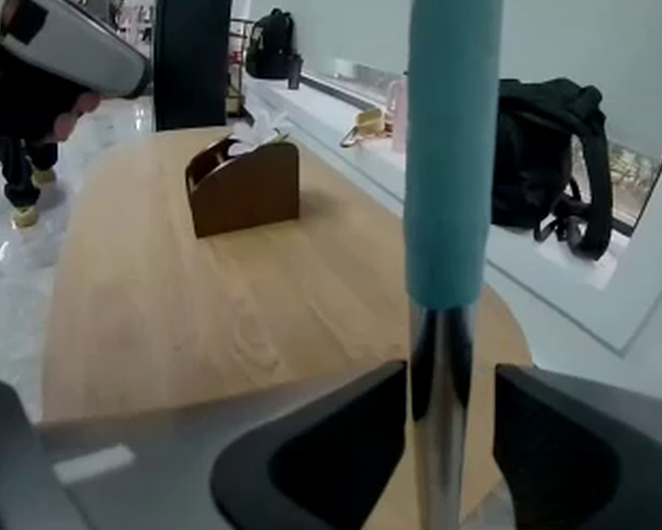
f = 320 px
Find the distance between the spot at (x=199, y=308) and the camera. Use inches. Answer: around 14.6 inches
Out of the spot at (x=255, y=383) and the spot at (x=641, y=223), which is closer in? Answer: the spot at (x=255, y=383)
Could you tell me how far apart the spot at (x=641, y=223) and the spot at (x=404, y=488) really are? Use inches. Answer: around 20.6 inches
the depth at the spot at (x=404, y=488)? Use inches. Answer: around 8.6 inches
